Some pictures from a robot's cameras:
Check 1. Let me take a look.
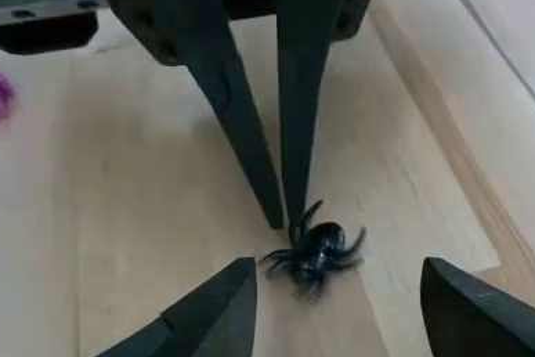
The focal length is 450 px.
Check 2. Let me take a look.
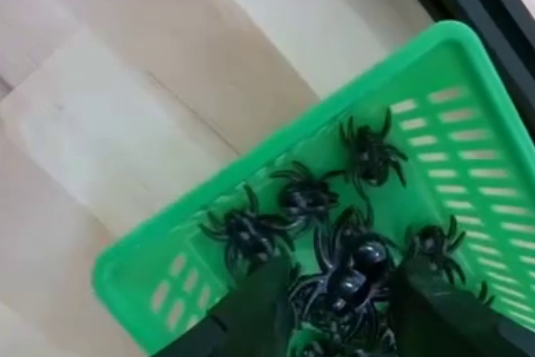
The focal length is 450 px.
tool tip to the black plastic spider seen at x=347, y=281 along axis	2.1 inches.
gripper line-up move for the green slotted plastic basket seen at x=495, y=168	Right 1.8 inches, up 0.8 inches.
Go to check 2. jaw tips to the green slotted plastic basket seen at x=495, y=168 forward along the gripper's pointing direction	1.3 inches.
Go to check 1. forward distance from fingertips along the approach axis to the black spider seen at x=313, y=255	1.2 inches.
